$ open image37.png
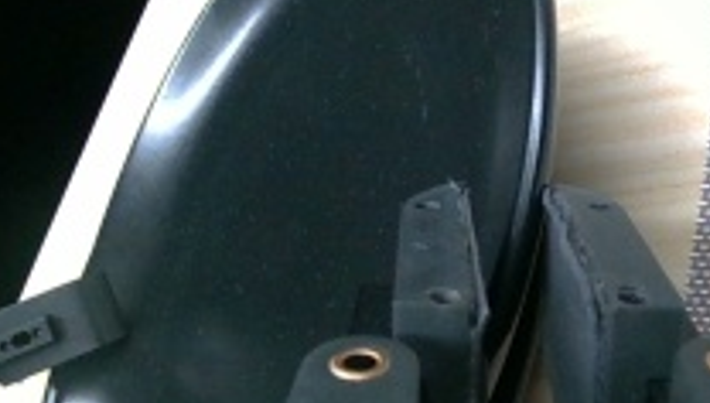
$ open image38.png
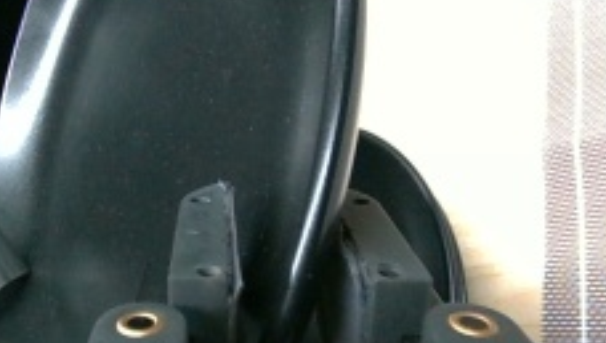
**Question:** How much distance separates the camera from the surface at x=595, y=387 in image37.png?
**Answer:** around 7.5 cm

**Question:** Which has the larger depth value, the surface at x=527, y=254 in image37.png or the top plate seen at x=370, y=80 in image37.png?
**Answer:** the top plate seen at x=370, y=80 in image37.png

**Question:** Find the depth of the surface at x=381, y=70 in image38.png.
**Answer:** around 32.8 cm

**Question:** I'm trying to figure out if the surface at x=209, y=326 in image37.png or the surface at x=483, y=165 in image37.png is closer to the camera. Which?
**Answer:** the surface at x=483, y=165 in image37.png

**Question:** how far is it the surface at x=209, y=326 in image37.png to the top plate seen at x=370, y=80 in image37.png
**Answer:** around 9.1 cm

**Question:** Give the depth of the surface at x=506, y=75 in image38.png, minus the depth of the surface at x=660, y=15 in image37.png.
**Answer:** 9.2 cm

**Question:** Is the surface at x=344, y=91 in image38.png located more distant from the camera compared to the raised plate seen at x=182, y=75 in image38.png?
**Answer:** no

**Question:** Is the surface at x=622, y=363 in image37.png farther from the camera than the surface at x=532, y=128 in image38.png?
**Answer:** no

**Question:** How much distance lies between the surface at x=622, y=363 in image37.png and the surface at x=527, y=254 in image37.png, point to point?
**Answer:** around 3.6 cm

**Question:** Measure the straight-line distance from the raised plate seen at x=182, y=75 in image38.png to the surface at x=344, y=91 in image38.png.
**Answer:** around 11.2 cm

